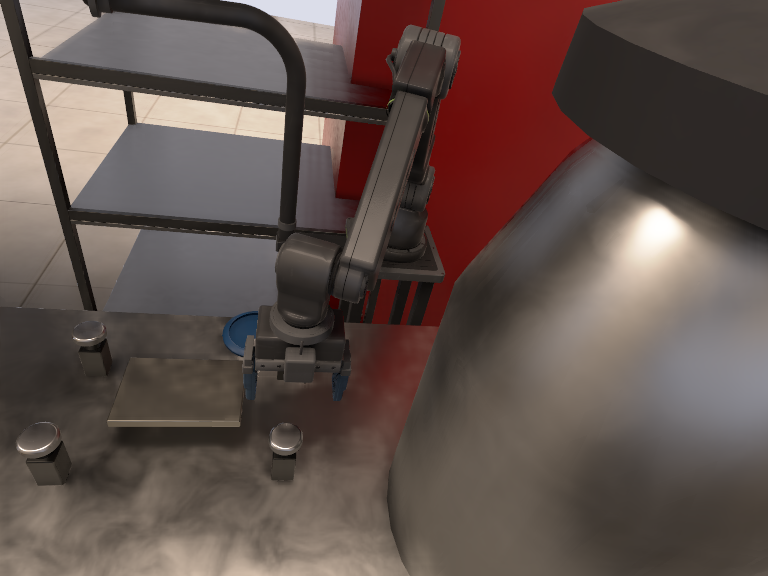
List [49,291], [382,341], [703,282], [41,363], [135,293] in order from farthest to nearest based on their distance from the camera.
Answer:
[49,291] > [135,293] > [382,341] > [41,363] > [703,282]

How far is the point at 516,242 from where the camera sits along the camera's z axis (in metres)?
0.387

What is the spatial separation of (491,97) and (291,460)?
116.7cm

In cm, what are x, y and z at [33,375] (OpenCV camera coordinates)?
(-47.7, 11.9, 65.9)

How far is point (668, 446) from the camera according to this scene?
0.298 m

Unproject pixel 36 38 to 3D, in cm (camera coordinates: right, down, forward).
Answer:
(-295.9, -212.4, 412.6)

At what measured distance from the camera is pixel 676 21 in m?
0.255

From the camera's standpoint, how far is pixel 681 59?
22.9 cm

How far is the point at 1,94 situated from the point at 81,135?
2.586 feet

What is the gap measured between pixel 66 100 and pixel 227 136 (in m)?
2.395

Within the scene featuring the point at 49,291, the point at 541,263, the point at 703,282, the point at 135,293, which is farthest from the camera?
the point at 49,291

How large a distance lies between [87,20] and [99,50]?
472.4 cm

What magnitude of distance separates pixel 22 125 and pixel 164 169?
2222 millimetres

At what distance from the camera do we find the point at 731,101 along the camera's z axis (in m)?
0.214

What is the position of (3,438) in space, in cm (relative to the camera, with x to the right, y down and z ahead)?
(-46.0, 18.2, 58.6)

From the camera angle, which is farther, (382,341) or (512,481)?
(382,341)

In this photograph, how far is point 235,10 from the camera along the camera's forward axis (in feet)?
2.326

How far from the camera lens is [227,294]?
167.7 cm

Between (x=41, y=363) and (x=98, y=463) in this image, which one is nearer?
(x=98, y=463)

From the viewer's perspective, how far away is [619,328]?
30.2 cm

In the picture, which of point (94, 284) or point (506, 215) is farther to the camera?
point (94, 284)

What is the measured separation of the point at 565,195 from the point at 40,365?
710mm

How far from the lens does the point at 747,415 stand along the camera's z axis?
0.280 m
